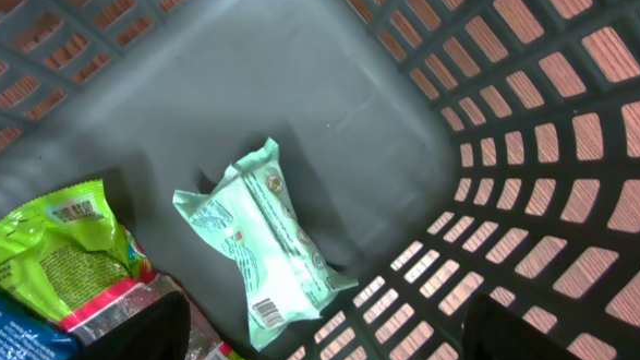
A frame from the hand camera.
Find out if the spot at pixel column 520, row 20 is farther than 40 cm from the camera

nope

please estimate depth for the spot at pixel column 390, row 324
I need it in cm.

roughly 19.9 cm

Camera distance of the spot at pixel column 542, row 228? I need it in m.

roughly 0.171 m

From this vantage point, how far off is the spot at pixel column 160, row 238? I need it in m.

roughly 0.255 m

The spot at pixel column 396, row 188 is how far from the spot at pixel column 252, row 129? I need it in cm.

roughly 11.7 cm

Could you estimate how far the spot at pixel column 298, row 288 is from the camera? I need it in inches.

roughly 8.7 in

